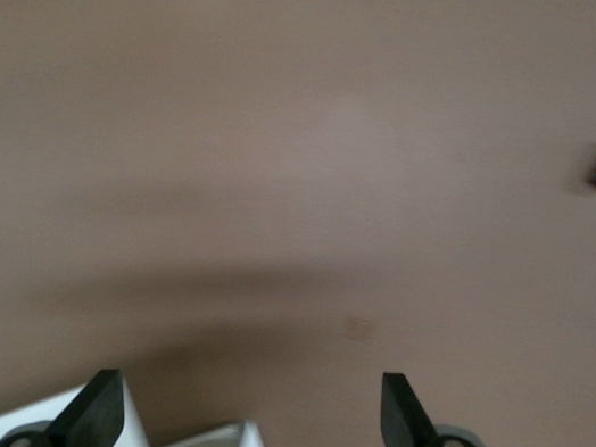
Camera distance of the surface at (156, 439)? From the lens, the surface at (156, 439) is about 48.5 centimeters away.
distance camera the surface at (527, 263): The surface at (527, 263) sits 47.5 centimeters from the camera.
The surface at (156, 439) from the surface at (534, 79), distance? A string stretched from the surface at (156, 439) to the surface at (534, 79) would measure 56.8 centimeters.
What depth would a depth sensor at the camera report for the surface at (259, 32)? The surface at (259, 32) lies at roughly 47.4 centimeters from the camera.
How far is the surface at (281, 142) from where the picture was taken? By my estimate, the surface at (281, 142) is 47.6 centimeters from the camera.
